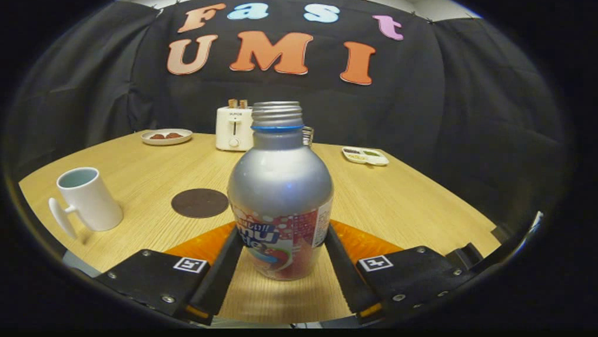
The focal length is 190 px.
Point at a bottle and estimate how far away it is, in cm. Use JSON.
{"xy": [279, 190], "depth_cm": 9.8}
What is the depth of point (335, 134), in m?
0.932
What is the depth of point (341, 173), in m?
0.538
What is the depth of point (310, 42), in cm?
81.1
